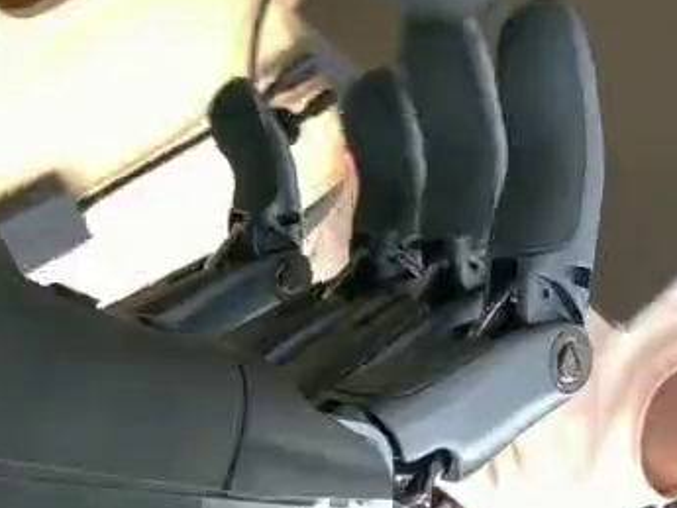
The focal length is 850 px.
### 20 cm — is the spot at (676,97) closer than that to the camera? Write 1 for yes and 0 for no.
0

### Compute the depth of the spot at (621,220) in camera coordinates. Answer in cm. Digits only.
32.0

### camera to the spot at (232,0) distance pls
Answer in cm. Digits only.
42.6

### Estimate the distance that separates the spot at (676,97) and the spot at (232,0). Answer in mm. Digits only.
220

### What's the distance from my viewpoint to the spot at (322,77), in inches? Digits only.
19.6

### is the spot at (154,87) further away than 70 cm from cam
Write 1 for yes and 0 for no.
0

